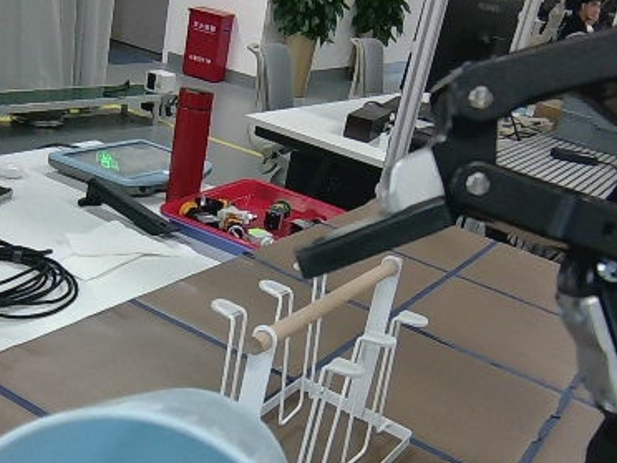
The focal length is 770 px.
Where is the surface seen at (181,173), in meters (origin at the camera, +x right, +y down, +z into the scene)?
(-0.237, -0.108, 1.437)

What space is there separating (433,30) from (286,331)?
36.88 inches

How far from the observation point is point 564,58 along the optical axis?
179mm

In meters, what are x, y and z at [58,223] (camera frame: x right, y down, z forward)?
(-0.421, -0.015, 1.281)

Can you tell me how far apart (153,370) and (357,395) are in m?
0.213

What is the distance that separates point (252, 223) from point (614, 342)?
48.99 inches

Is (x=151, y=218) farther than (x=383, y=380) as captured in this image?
Yes

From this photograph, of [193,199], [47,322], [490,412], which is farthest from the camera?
[193,199]

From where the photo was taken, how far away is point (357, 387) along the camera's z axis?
76.6 centimetres

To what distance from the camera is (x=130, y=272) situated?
1162 millimetres

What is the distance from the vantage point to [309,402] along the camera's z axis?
0.790 meters

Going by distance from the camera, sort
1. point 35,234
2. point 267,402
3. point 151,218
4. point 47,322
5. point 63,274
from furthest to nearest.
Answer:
point 151,218
point 35,234
point 63,274
point 47,322
point 267,402

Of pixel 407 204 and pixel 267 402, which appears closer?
pixel 407 204

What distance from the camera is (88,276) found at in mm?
1120

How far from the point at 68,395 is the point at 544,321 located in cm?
69.9

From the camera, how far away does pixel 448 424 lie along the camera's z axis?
0.810 meters

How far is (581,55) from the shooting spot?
17.9cm

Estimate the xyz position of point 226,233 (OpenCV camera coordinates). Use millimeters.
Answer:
(-142, 3, 1327)

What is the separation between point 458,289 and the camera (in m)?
1.166

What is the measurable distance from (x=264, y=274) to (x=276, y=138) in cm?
127.5

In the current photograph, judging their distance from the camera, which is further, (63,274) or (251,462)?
(63,274)

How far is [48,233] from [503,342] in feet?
2.384

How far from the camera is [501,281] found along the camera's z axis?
4.038 feet
